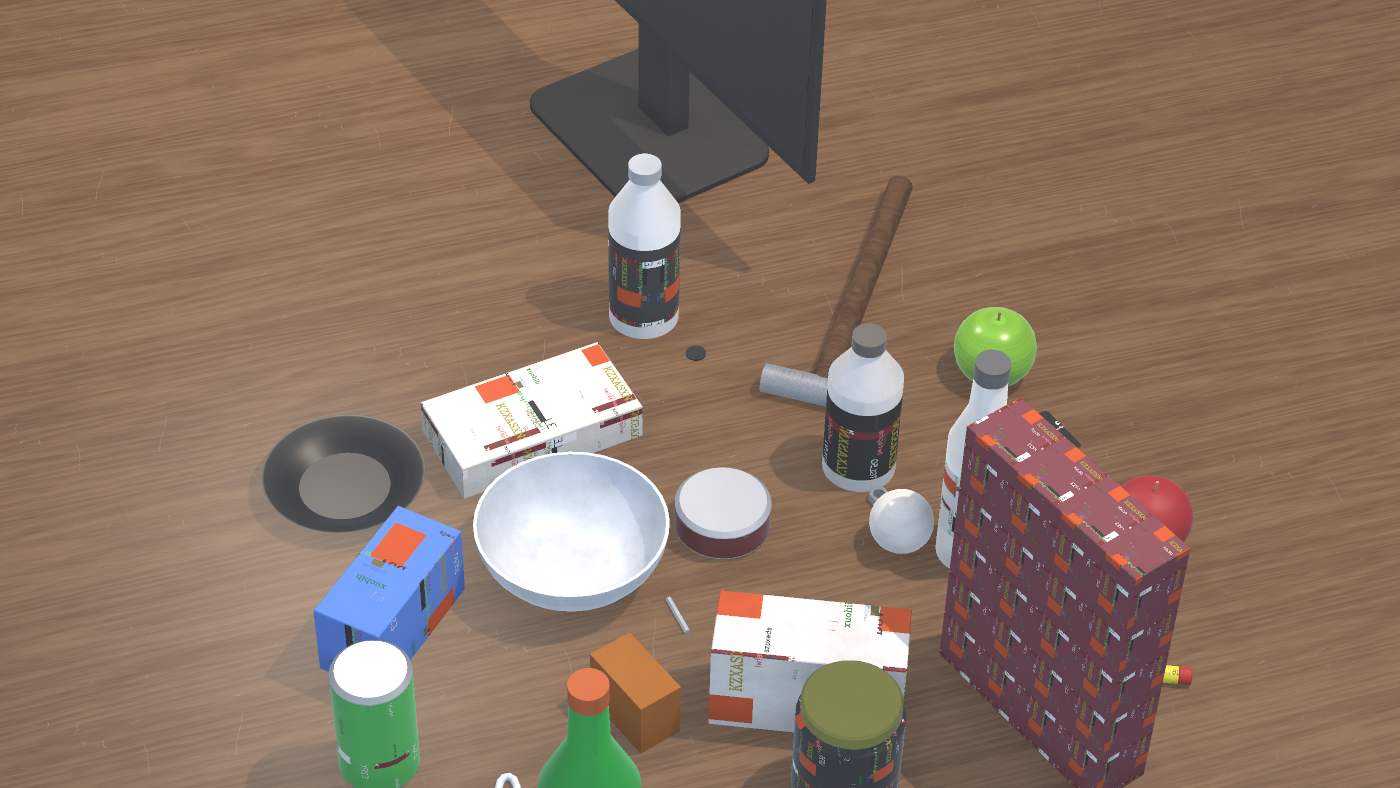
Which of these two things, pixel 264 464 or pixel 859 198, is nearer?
pixel 264 464

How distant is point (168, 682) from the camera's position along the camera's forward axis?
243.1cm

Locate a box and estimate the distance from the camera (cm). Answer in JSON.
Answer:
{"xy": [1060, 598], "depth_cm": 226.2}

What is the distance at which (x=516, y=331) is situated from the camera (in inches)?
107.80

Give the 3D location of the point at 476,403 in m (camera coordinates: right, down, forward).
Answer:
(-0.202, 0.009, 2.615)

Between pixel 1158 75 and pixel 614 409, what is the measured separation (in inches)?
30.55

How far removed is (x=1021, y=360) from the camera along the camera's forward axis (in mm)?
2655

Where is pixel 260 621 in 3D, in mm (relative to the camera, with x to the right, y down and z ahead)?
(-376, 195, 2480)

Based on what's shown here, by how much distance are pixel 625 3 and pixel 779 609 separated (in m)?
0.76

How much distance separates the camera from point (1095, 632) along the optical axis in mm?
2240

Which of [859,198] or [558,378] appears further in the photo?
[859,198]

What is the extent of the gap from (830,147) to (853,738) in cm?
85.2

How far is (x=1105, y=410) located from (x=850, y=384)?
0.29 metres

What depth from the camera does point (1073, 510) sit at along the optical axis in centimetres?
220.8

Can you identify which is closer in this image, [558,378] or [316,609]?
[316,609]

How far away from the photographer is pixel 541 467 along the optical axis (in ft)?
8.36

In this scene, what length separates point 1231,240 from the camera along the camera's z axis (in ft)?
9.34

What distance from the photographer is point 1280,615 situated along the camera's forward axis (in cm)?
250.6
